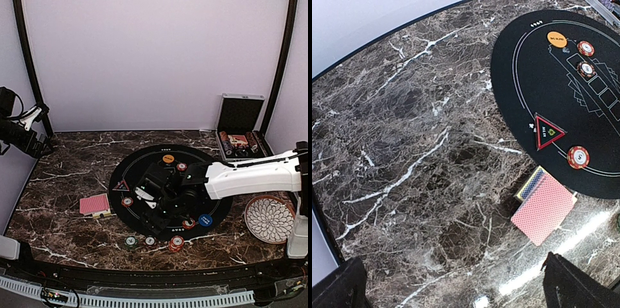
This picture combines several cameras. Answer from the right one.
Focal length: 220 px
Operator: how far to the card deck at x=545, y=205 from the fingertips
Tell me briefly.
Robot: My estimate: 26.0 centimeters.
